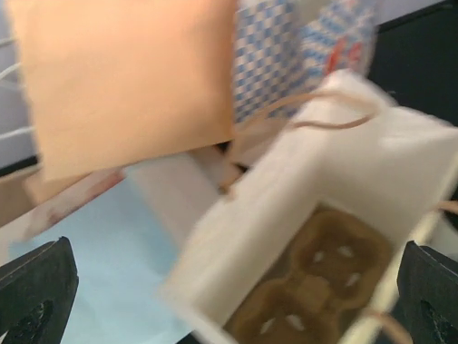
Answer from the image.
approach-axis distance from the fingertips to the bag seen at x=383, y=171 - 21.3 cm
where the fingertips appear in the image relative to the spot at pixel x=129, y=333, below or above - Above
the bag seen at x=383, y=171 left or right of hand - Right
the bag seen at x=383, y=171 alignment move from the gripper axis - Right by 13.2 cm; down by 9.7 cm
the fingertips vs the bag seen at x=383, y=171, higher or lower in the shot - Lower
